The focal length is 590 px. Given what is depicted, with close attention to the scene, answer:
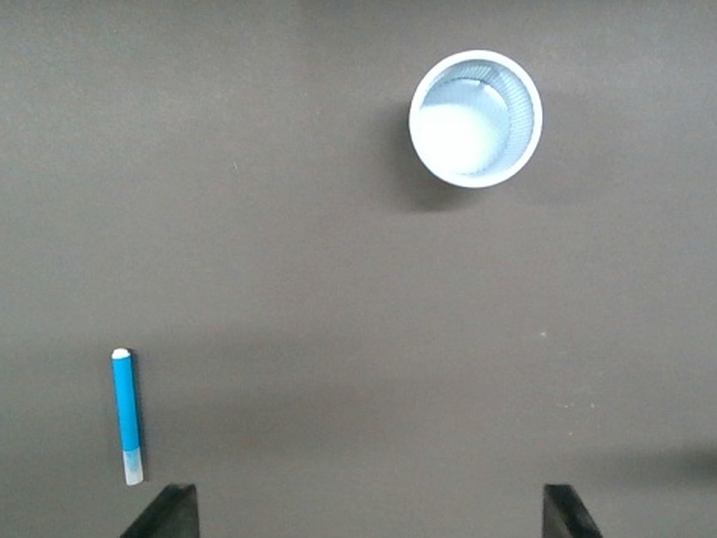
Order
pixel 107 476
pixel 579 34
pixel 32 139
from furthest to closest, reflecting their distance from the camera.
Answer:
pixel 107 476 > pixel 32 139 > pixel 579 34

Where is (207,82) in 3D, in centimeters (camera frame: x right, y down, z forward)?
(-12.4, -15.4, 50.3)

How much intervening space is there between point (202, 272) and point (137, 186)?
0.09 metres

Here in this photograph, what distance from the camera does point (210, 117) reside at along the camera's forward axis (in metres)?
0.51

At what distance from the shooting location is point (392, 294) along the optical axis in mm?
523

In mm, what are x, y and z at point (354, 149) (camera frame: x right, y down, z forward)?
(-2, -100, 504)

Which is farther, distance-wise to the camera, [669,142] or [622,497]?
[622,497]

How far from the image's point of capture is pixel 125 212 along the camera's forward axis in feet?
1.72

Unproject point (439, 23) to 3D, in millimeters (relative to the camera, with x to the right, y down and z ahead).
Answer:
(67, -200, 484)

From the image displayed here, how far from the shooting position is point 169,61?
0.50 meters

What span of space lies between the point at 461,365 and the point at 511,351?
47mm

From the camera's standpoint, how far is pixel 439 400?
537 mm

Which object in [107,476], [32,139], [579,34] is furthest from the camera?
[107,476]

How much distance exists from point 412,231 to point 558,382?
0.637 feet

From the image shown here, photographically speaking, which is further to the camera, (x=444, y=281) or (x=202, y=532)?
(x=202, y=532)

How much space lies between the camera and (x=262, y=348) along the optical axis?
53.8 cm

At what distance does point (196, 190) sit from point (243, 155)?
5.1cm

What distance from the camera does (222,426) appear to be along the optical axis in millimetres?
553

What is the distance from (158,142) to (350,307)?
0.21 m

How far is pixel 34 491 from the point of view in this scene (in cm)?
57.6

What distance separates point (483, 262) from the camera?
0.51m

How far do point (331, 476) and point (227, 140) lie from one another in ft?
1.05
